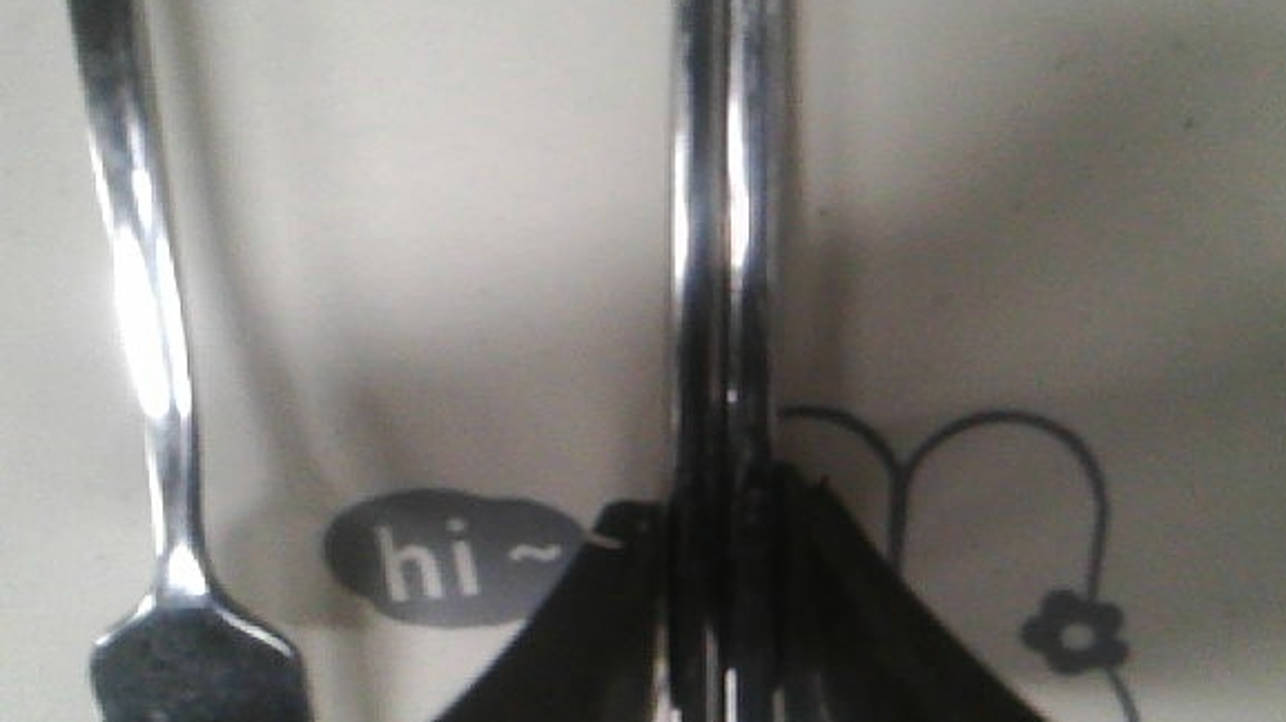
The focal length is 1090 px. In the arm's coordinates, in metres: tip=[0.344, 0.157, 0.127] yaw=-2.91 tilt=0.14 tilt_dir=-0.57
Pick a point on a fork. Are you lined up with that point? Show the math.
Fork: pixel (201, 689)
Spot straight below the gripper: (739, 553)
Error right in the image ≈ -0.056 m
Error up in the image ≈ -0.008 m
Image right, in the arm's axes = (cos(yaw), sin(yaw)) = (cos(-2.91), sin(-2.91)) = (-0.973, -0.230)
Image up, in the arm's axes = (-sin(yaw), cos(yaw)) = (0.230, -0.973)
Move = error right * image right + error up * image up = -0.056 * (-0.973, -0.230) + (-0.008) * (0.230, -0.973) = (0.053, 0.021) m
Goal = tip + move = (0.344, 0.157) + (0.053, 0.021) = (0.397, 0.178) m
Length of the move = sqrt(0.053^2 + 0.021^2) = 0.057 m
Lined up (within 0.02 m)? 0.057 >= 0.02, so no
